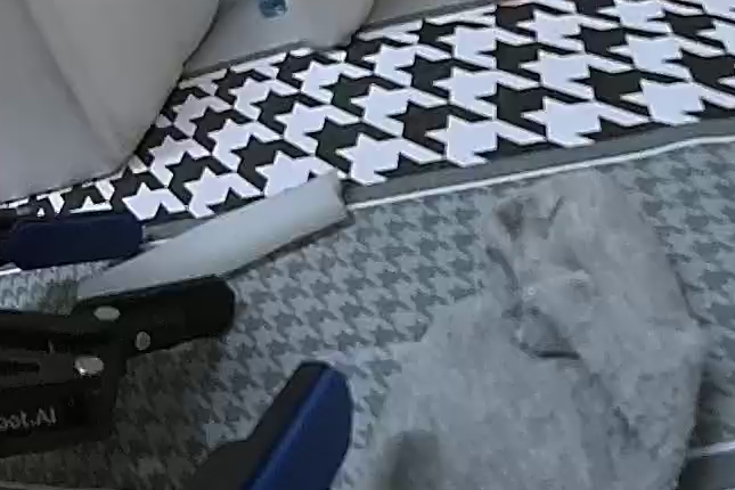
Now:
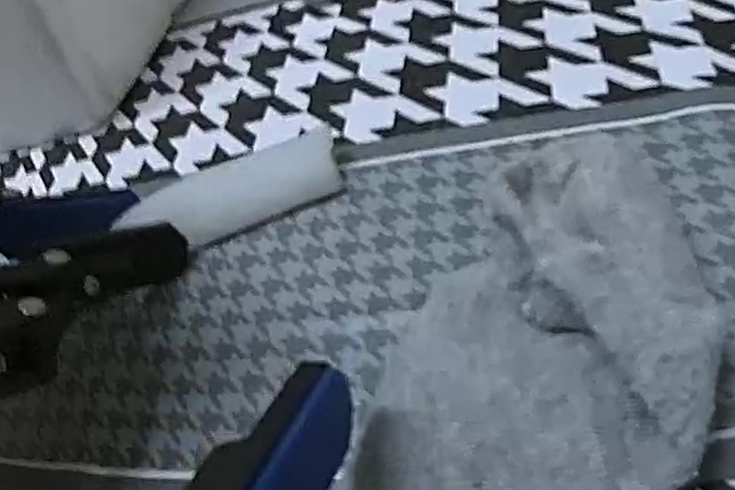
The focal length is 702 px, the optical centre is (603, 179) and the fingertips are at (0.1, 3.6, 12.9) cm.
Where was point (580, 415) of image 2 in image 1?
[569, 432]
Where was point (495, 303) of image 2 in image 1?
[490, 332]
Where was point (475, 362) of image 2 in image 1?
[472, 386]
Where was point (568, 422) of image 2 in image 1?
[558, 439]
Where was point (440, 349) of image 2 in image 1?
[440, 374]
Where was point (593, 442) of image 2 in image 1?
[580, 457]
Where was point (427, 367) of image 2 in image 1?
[428, 391]
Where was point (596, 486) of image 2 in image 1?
out of view
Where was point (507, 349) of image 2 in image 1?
[502, 373]
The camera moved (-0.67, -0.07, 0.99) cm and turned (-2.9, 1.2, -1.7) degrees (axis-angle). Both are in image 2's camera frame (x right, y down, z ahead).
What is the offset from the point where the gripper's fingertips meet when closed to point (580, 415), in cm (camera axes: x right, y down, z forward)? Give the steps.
Same point in image 1: (569, 432)
Lens distortion: small
With the camera's turn undone = (569, 432) rotated by (2.9, -1.2, 1.7) degrees = (548, 392)
Disparity in x = 548 − 580 = -32 px
Pixels from centre = 548 − 603 = -55 px
Depth = (focal length × move right − pixels from centre × move ahead) ÷ disparity = (702 × (-0.67) − (-55) × 0.99) ÷ (-32) = (-470.34 − (-54.45)) ÷ (-32) = -415.89 ÷ (-32) = 13.0 cm
Right of the camera = (x − centre x) × depth ÷ focal length = (580 − 603) × 13.0 ÷ 702 = -0.4 cm
Down from the camera = (y − centre y) × depth ÷ focal length = (415 − 179) × 13.0 ÷ 702 = 4.4 cm
Offset = (right, down, depth) − fingertips = (-0.4, 4.4, 13.0) − (0.1, 3.6, 12.9) = (-0.5, 0.8, 0.1) cm
Between the fingers? yes
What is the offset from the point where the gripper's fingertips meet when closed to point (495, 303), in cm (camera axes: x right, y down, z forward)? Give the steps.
Same point in image 1: (490, 332)
Lens distortion: small
With the camera's turn undone = (490, 332) rotated by (2.9, -1.2, 1.7) degrees = (472, 292)
Disparity in x = 472 − 495 = -23 px
Pixels from centre = 472 − 603 = -131 px
Depth = (focal length × move right − pixels from centre × move ahead) ÷ disparity = (702 × (-0.67) − (-131) × 0.99) ÷ (-23) = (-470.34 − (-129.69)) ÷ (-23) = -340.65 ÷ (-23) = 14.8 cm
Right of the camera = (x − centre x) × depth ÷ focal length = (495 − 603) × 14.8 ÷ 702 = -2.3 cm
Down from the camera = (y − centre y) × depth ÷ focal length = (303 − 179) × 14.8 ÷ 702 = 2.6 cm
Offset = (right, down, depth) − fingertips = (-2.3, 2.6, 14.8) − (0.1, 3.6, 12.9) = (-2.4, -1.0, 1.9) cm
Between the fingers? no
